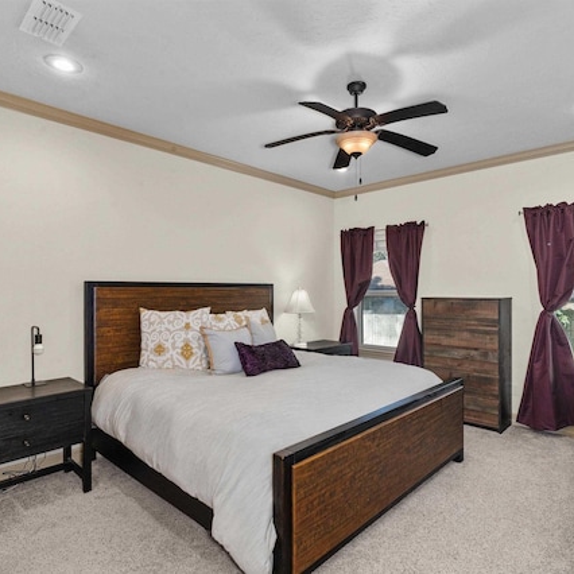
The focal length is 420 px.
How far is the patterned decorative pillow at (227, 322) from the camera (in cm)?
354.8
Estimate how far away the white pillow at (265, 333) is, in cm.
360.0
